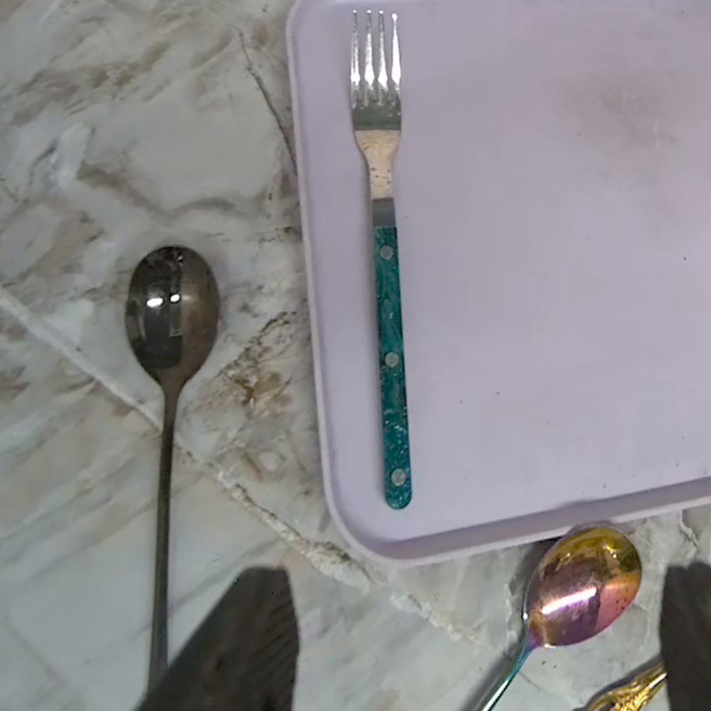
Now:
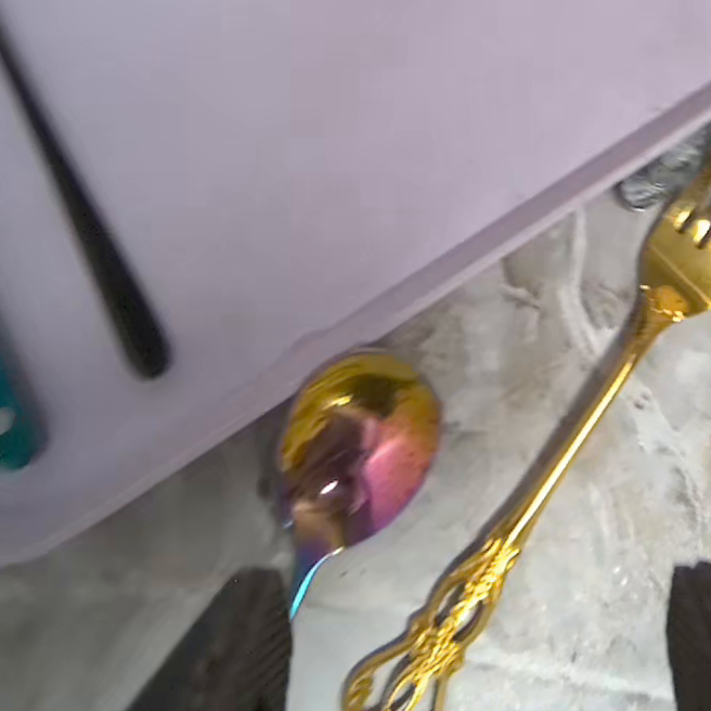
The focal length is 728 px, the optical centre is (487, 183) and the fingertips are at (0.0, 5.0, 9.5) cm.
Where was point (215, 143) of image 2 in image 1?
[546, 364]
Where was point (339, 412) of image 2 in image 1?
[588, 558]
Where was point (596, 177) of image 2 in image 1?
out of view
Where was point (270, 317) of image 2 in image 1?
[548, 481]
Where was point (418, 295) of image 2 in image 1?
[633, 509]
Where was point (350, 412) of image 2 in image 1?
[586, 562]
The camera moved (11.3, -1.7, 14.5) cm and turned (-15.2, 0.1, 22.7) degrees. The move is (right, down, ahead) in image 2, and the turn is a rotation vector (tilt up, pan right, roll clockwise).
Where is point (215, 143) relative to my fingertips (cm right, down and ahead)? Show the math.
Match in image 1: (546, 364)
Lens distortion: small
Without the rotation = (546, 364) rotated by (15.2, -0.1, -22.7) degrees = (570, 137)
Shift in x = 570 − 215 = 355 px
Pixels from centre = 570 − 487 = 83 px
Depth = (focal length × move right − pixels from centre × move ahead) / shift = (728 × 11.3 − 83 × 14.5) / 355 = (8226.4 − 1203.5) / 355 = 7022.9 / 355 = 19.8 cm
Right of the camera = (x − centre x) × depth / focal length = (215 − 487) × 19.8 / 728 = -7.4 cm
Down from the camera = (y − centre y) × depth / focal length = (143 − 183) × 19.8 / 728 = -1.1 cm
Offset = (right, down, depth) − fingertips = (-7.4, -1.1, 19.8) − (0.0, 5.0, 9.5) = (-7.4, -6.1, 10.3) cm
Would closing now pinch that exact spot? no
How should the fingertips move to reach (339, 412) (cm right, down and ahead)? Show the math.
Match in image 1: (588, 558)
Lens distortion: small
Without the rotation = (588, 558) rotated by (15.2, -0.1, -22.7) degrees = (668, 283)
Shift in x = 668 − 339 = 329 px
Pixels from centre = 668 − 487 = 181 px
Depth = (focal length × move right − pixels from centre × move ahead) / shift = (728 × 11.3 − 181 × 14.5) / 329 = (8226.4 − 2624.5) / 329 = 5601.9 / 329 = 17.0 cm
Right of the camera ≈ -3.5 cm
Down from the camera ≈ 5.0 cm
Offset = (right, down, depth) − fingertips = (-3.5, 5.0, 17.0) − (0.0, 5.0, 9.5) = (-3.5, 0.0, 7.5) cm
Would closing now pinch that exact spot? no
